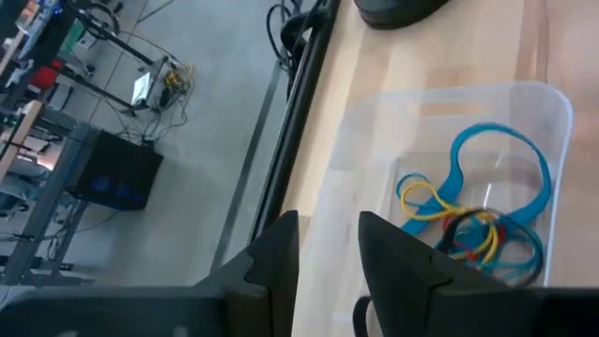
> the camera and the bin at pixel (524, 122) more than 1 ft apart?
A) Yes B) No
B
> Measure the bin at pixel (524, 122) to pixel (138, 117), straight line.
A) 11.3 ft B) 40.1 ft C) 21.2 ft D) 6.0 ft
A
> I'd like the distance from the camera to pixel (547, 121).
A) 0.7 ft B) 0.3 ft C) 0.5 ft
A
> Which one is closer up, pixel (83, 223) or pixel (582, 167)?
A) pixel (582, 167) B) pixel (83, 223)
A
